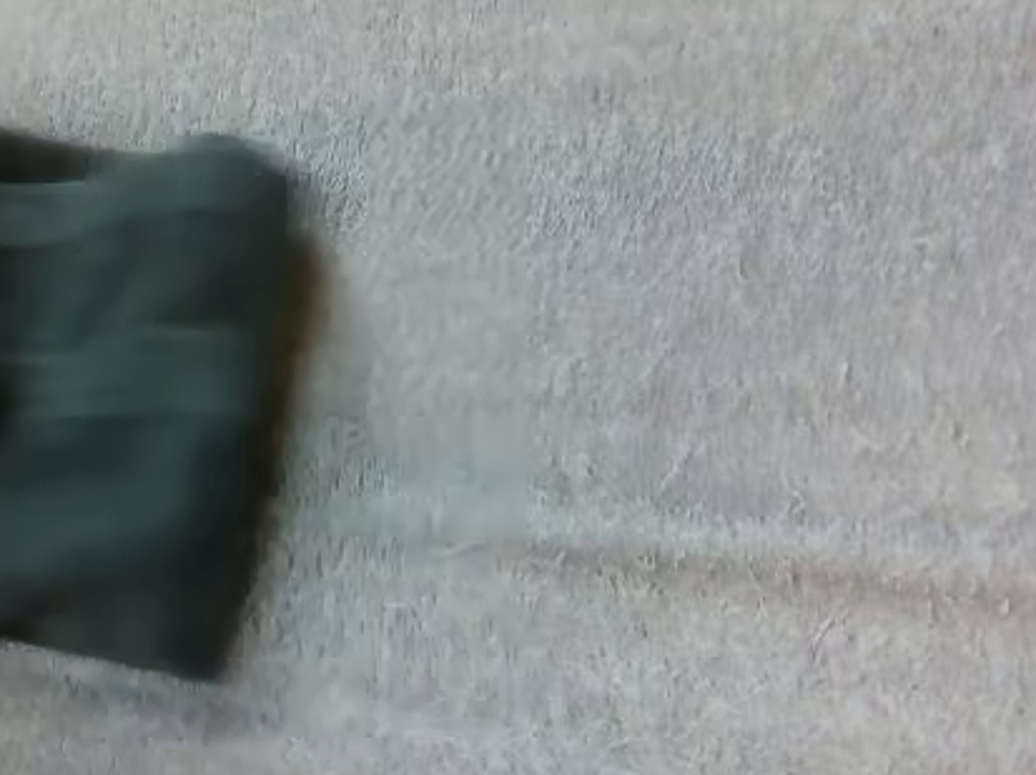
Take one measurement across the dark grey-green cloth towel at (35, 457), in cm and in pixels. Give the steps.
True size ~ 13.5 cm
Opposite edges: (12, 635), (72, 180)
Size in the image = sqrt((72 - 12)**2 + (635 - 180)**2) = 459 px
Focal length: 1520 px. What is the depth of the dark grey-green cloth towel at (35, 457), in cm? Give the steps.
Distance = focal length * true size / size in the image = 1520 * 13.5 / 459 = 44.7 cm
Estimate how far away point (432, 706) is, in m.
0.388
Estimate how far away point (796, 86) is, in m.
0.387
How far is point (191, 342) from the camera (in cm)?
42.2
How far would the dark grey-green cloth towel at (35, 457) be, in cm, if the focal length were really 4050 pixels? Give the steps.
Distance = focal length * true size / size in the image = 4050 * 13.5 / 459 = 119.1 cm
